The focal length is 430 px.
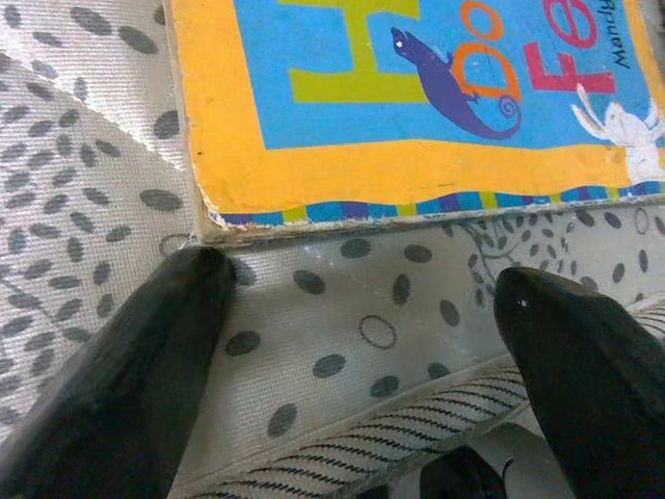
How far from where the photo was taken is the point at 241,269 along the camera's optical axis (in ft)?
0.319

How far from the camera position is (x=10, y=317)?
81 mm

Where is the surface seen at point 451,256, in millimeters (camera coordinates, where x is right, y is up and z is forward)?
(33, -2, 120)

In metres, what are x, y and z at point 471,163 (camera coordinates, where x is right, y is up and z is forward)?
(0.038, 0.024, 0.119)

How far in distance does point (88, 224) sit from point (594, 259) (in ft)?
0.515

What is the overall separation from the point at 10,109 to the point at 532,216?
0.143 meters

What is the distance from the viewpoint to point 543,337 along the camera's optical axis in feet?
0.265

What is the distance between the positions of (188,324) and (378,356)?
0.052 meters

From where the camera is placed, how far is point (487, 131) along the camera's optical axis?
0.124 metres

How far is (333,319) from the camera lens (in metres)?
0.105

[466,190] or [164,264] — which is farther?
[466,190]

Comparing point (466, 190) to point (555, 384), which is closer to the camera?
point (555, 384)

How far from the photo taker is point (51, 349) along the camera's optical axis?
0.082 m

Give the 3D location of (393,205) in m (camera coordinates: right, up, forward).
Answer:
(0.014, 0.011, 0.106)

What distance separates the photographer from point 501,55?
131 mm

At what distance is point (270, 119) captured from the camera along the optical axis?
0.096 m

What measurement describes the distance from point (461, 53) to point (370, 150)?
0.047m

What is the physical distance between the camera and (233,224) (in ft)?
0.301

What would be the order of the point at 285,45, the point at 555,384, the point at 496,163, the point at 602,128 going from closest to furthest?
the point at 555,384
the point at 285,45
the point at 496,163
the point at 602,128

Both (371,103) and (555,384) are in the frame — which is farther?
(371,103)

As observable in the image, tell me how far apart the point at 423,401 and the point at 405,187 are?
0.181 ft

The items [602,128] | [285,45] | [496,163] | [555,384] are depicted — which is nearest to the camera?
[555,384]
